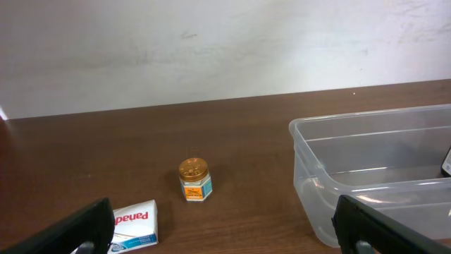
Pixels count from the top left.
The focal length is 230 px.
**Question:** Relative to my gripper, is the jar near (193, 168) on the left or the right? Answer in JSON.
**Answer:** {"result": "left"}

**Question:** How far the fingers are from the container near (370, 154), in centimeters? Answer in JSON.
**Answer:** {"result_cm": 30.8}

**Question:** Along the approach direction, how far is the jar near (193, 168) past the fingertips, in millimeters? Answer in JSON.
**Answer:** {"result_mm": 174}

